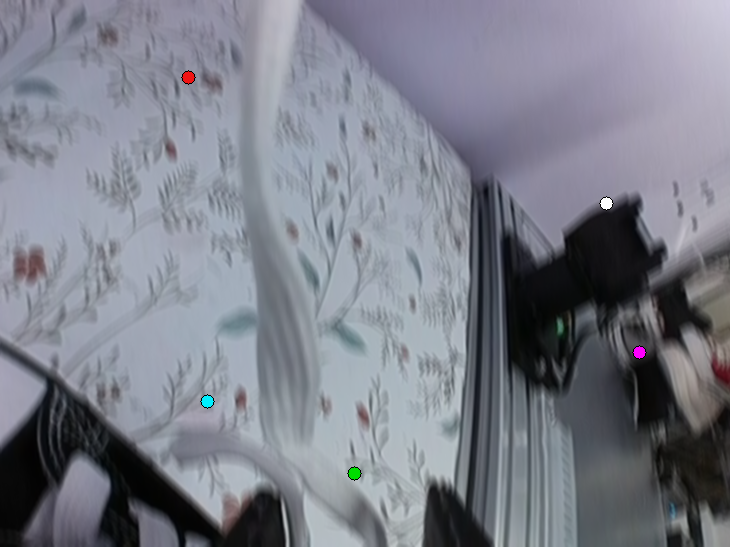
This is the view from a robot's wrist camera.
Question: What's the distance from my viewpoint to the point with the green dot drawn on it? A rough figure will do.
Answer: 201 mm

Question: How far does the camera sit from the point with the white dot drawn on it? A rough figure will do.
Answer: 611 mm

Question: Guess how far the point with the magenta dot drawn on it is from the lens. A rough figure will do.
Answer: 653 mm

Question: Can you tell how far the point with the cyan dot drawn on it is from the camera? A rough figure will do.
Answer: 168 mm

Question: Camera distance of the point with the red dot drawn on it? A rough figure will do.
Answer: 254 mm

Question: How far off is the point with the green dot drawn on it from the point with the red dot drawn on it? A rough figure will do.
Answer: 246 mm

